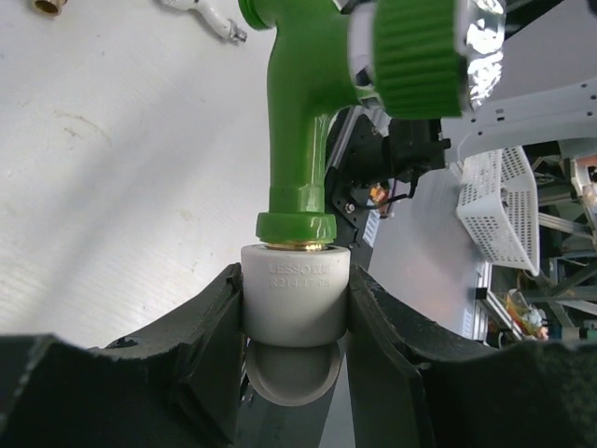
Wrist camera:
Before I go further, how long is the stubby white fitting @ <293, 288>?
Approx. 5.0 centimetres
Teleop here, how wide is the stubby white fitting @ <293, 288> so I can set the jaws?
Approx. 3.3 centimetres
